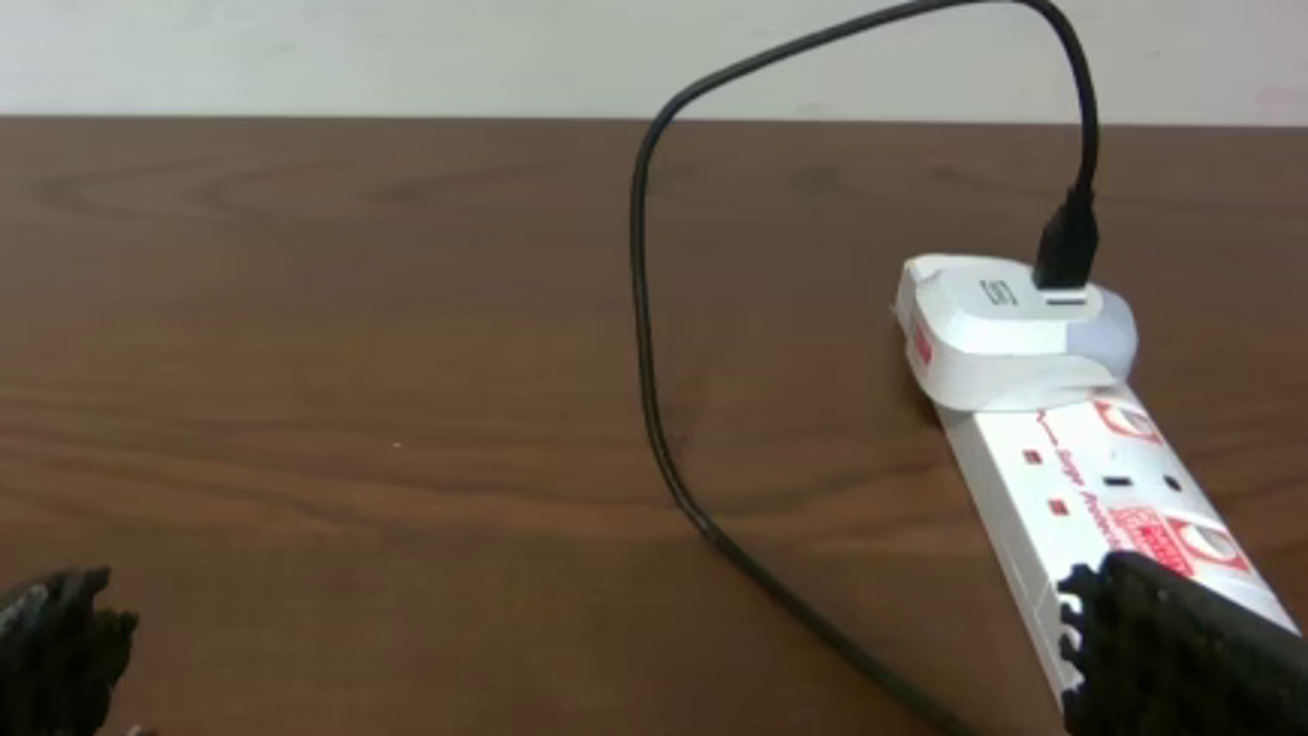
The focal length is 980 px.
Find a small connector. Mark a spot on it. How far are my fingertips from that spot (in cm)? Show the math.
Where the fingertips would meet: at (567, 659), depth: about 9.5 cm
Small connector: at (1071, 239), depth: about 32.9 cm
Ahead = object depth - fingertip depth = 32.9 - 9.5 = 23.4 cm
Right of the fingertips: about 17.0 cm
Down from the fingertips: about -5.5 cm
Total distance = sqrt(ahead^2 + right^2 + down^2) = sqrt(23.4^2 + 17.0^2 + (-5.5)^2) = 29.4 cm
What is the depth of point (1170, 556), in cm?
26.8
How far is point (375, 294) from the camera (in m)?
0.44
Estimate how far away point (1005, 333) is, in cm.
32.0
